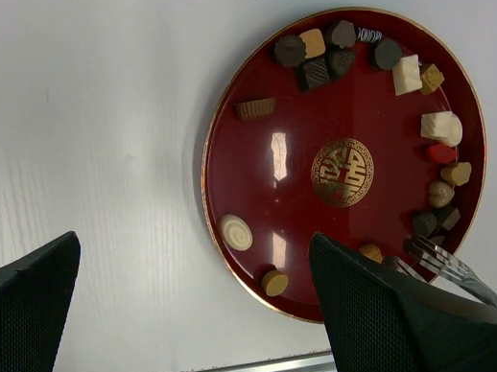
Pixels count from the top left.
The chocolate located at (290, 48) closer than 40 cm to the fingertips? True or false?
True.
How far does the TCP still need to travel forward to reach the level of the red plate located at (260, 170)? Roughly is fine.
17 cm.
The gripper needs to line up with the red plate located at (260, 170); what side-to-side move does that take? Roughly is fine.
6 cm right or so.
